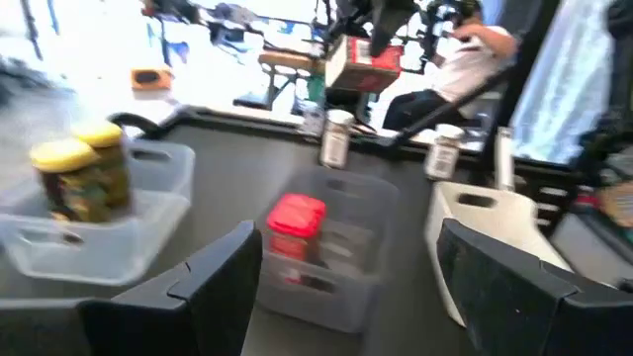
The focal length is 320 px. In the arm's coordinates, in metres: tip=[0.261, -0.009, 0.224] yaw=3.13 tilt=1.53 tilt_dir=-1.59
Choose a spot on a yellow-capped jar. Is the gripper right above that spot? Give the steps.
Yellow-capped jar: pixel (64, 159)
Where the gripper would land: below the picture
Offset right in the picture: about -0.257 m
Offset up in the picture: about 0.208 m
Picture right, in the arm's axes = (cos(yaw), sin(yaw)) = (cos(3.13), sin(3.13)) = (-1.000, 0.012)
Picture up, in the arm's axes = (-sin(yaw), cos(yaw)) = (-0.012, -1.000)
Move = offset right * picture right + offset up * picture up = -0.257 * (-1.000, 0.012) + 0.208 * (-0.012, -1.000) = (0.255, -0.211) m
Target = tip + move = (0.261, -0.009) + (0.255, -0.211) = (0.516, -0.220) m
Length of the move = sqrt(0.255^2 + (-0.211)^2) = 0.331 m
Lined up (within 0.02 m)? 0.331 >= 0.02, so no
